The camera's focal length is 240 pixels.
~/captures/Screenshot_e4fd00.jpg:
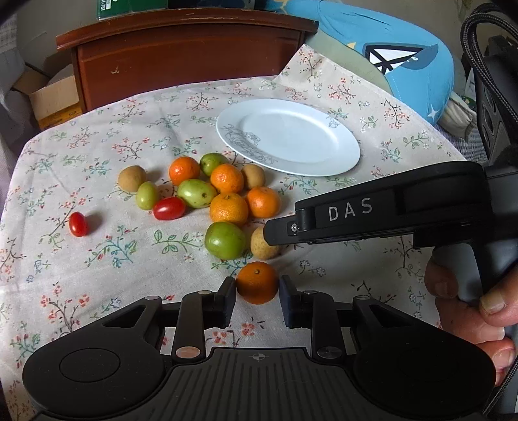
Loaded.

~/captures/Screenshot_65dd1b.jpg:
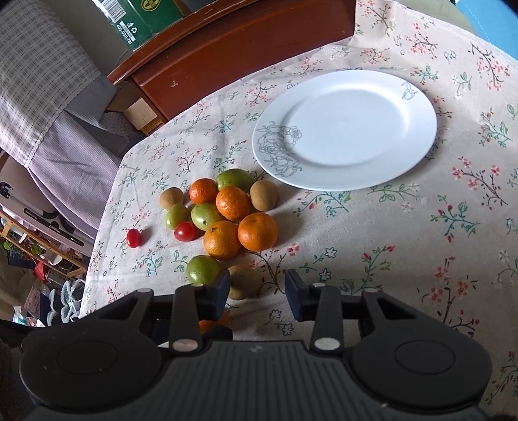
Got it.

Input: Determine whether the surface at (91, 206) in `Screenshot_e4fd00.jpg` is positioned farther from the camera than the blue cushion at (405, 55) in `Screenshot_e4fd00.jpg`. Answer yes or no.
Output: No.
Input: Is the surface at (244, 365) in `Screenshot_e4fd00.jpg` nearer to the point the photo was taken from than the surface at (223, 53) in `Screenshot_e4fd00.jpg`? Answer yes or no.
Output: Yes.
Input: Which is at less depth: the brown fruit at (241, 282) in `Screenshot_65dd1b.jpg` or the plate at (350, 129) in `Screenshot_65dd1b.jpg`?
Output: brown fruit
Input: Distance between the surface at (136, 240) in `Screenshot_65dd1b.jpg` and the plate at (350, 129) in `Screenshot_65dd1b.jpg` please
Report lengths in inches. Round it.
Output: 11
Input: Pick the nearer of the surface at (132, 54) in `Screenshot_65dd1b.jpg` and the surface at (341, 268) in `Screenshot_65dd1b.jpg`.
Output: surface at (341, 268) in `Screenshot_65dd1b.jpg`
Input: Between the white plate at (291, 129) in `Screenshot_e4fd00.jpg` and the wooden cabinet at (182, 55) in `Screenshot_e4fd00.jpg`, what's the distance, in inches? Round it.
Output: 9
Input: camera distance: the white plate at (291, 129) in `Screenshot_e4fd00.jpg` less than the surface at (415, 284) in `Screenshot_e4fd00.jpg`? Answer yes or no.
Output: No.
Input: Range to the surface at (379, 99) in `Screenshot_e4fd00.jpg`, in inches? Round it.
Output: 13
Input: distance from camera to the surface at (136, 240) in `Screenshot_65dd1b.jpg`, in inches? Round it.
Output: 11
